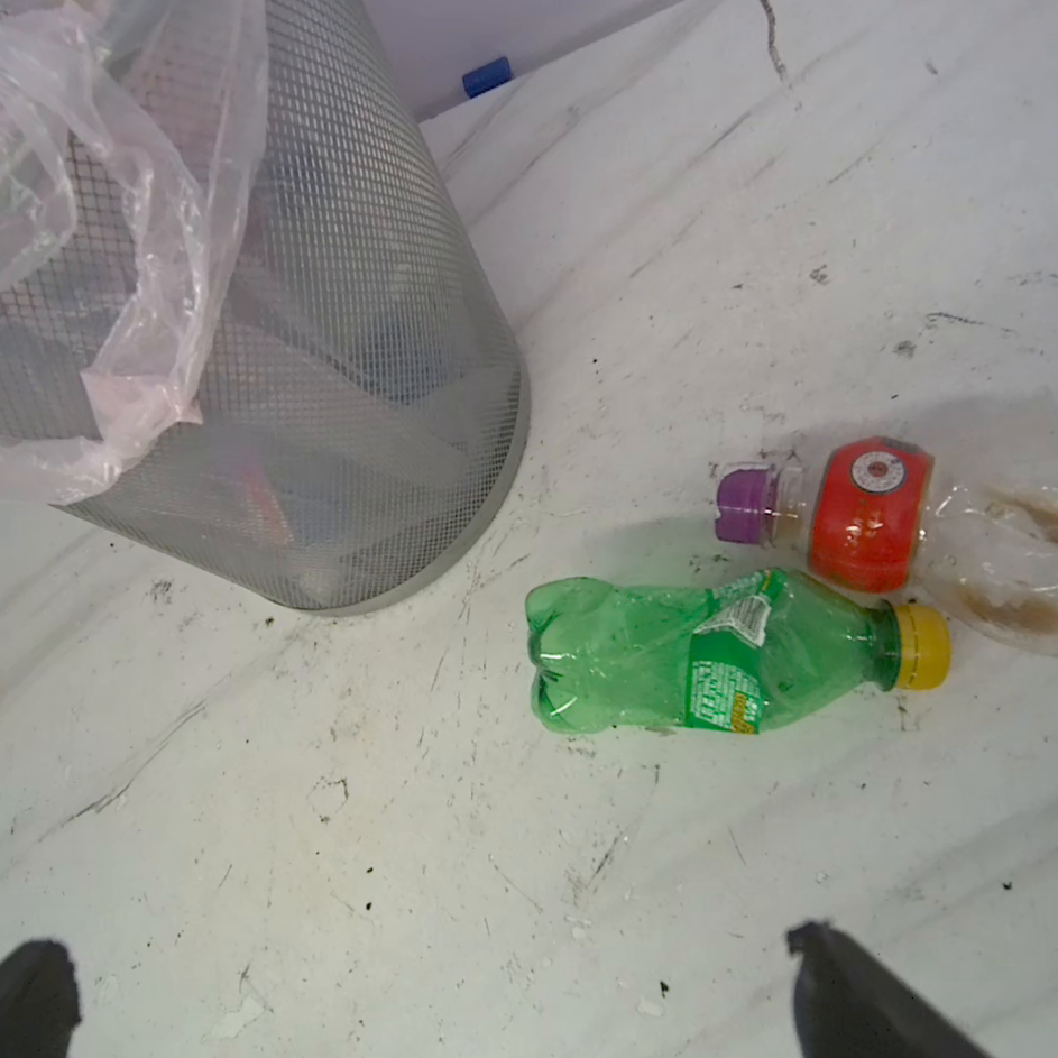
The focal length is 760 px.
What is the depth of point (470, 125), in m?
0.528
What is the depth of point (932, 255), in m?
0.351
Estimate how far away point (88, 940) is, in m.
0.434
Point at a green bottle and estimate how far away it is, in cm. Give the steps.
Pixel: (730, 658)
Endpoints: (533, 661), (949, 644)
Size in pixels = √((949 - 533)² + (661 - 644)²) = 416 px
True size ≈ 15.0 cm
Depth = focal length × true size / size in pixels = 760 × 15.0 / 416 = 27.4 cm
